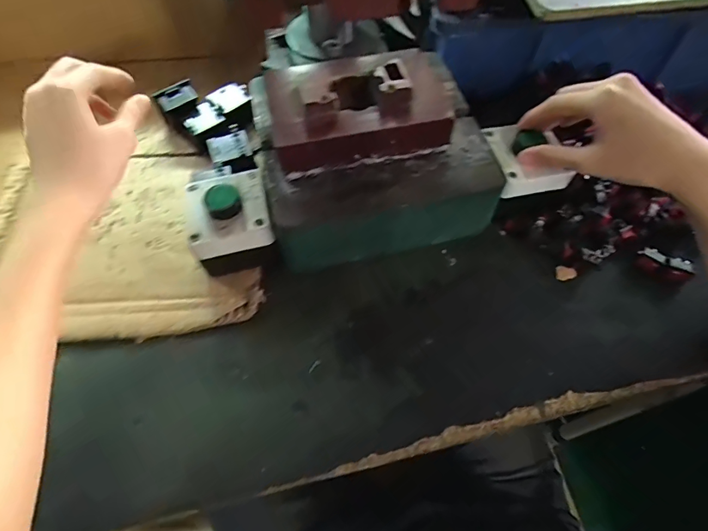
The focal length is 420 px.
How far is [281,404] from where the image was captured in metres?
0.326

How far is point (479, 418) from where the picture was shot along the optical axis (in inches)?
12.31

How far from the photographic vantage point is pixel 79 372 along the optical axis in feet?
1.026

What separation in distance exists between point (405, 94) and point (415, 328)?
0.188 m

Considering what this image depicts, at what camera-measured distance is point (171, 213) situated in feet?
1.324

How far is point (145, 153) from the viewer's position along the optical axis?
445 mm

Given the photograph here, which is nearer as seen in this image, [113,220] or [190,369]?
[190,369]

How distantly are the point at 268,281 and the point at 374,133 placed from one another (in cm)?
15.2

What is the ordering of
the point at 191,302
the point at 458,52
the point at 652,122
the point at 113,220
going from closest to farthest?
the point at 652,122 < the point at 191,302 < the point at 113,220 < the point at 458,52

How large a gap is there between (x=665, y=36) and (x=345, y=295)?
0.371 meters

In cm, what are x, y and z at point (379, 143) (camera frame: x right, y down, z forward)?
(2.0, -9.6, 33.6)

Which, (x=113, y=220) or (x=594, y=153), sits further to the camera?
(x=113, y=220)

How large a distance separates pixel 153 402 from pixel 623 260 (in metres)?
0.401

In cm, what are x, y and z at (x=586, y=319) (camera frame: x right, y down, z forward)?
(19.4, 4.5, 35.5)

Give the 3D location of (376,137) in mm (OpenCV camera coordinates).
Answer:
(18, -100, 333)

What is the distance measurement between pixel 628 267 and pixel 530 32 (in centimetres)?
24.0

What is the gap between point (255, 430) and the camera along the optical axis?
0.319 metres

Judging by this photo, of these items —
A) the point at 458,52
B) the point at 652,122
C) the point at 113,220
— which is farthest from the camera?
the point at 458,52

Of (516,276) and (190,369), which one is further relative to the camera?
(516,276)

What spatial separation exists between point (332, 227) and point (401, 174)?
0.070m

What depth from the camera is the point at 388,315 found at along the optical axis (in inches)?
13.99

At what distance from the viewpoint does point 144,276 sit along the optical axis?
1.211 ft

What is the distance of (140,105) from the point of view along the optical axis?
329 millimetres
